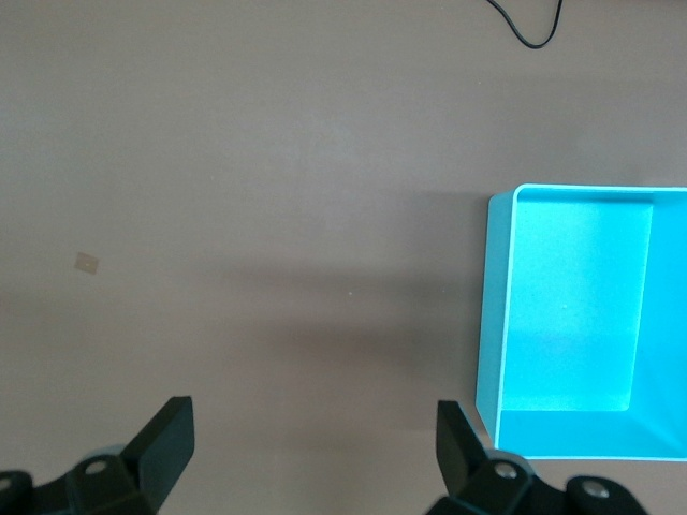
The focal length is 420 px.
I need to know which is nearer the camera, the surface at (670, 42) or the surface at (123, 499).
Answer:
surface at (123, 499)
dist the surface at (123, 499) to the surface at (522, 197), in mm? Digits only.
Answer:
543
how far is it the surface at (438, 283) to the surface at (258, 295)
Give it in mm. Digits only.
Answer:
243
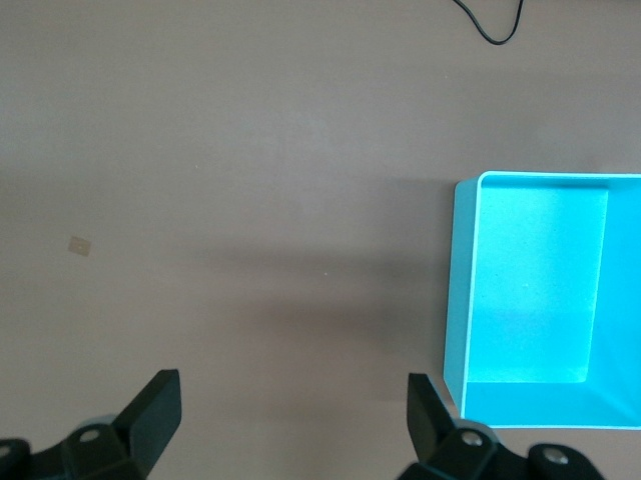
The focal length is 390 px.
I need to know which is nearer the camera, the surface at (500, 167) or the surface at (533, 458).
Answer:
surface at (533, 458)
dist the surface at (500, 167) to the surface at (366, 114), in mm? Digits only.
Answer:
203
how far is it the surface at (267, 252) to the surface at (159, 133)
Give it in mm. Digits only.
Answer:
222
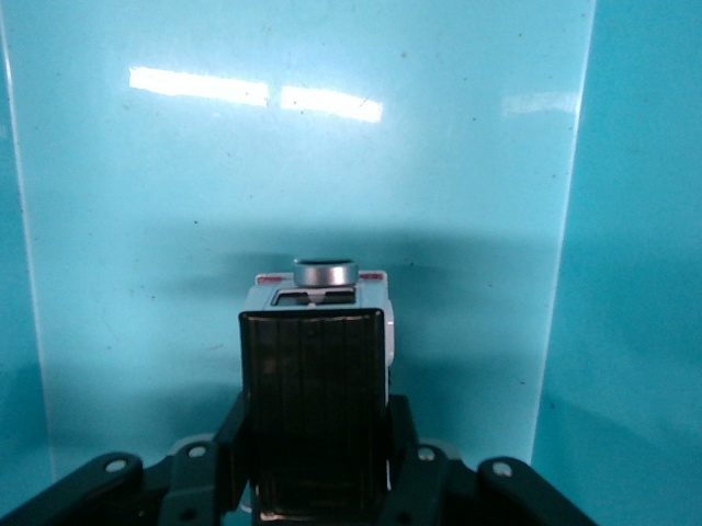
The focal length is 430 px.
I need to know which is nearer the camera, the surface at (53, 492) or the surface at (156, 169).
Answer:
surface at (53, 492)
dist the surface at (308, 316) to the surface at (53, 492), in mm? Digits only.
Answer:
74
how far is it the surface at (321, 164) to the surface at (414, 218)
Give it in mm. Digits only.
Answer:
44
